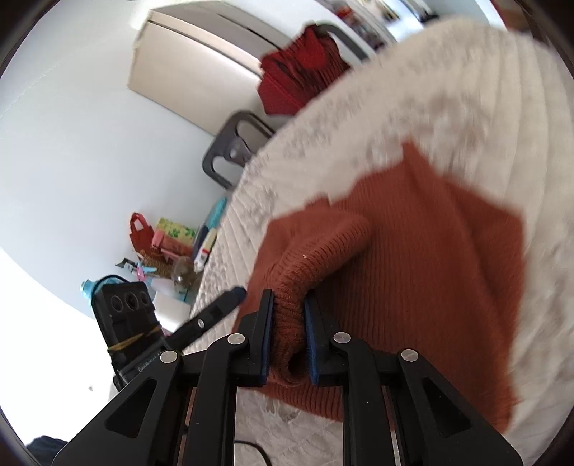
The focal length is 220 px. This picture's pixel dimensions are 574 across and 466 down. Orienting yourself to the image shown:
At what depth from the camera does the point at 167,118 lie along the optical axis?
1010 mm

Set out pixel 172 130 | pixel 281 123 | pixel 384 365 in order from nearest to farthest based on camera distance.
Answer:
pixel 384 365 < pixel 281 123 < pixel 172 130

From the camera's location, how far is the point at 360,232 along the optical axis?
0.136 metres

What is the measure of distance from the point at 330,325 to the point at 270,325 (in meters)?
0.025

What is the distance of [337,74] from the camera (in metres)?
0.556

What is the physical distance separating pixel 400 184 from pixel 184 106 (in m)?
1.299

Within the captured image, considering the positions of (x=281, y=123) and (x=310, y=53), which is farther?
(x=281, y=123)

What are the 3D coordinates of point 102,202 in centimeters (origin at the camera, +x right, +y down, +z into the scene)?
(-82.2, -17.6, 73.9)

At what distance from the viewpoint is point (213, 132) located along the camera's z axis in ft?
3.748

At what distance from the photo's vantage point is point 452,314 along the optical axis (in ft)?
0.279

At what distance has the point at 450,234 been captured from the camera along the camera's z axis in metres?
0.097

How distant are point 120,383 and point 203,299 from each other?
370 mm

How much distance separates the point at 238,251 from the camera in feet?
1.340

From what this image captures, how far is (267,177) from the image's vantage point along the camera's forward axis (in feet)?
1.571

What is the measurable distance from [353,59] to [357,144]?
0.594 m

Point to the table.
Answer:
[448, 90]

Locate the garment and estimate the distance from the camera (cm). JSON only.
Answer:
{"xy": [413, 251], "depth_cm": 11.7}

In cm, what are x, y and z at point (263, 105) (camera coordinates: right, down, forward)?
(-8.6, -54.1, 76.5)

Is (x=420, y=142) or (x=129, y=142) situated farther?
(x=129, y=142)
